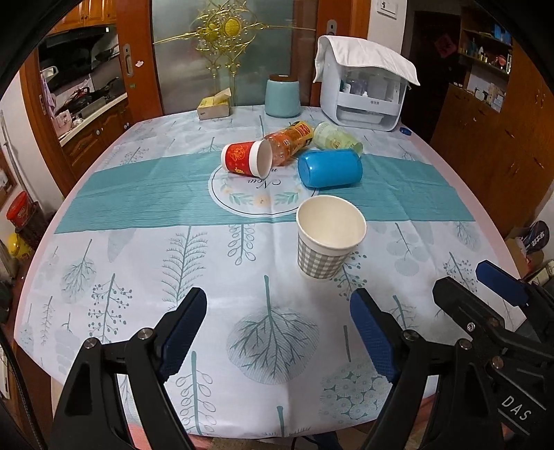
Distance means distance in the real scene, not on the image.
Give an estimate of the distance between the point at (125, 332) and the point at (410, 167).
65.5 cm.
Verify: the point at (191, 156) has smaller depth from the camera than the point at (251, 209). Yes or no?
No.
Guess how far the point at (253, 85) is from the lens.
65.9 cm.
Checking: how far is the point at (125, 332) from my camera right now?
19.1 cm.
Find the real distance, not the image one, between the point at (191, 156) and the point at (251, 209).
23.1 cm.
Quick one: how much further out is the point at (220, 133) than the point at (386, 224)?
19.2 cm.
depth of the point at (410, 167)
44.7 cm.
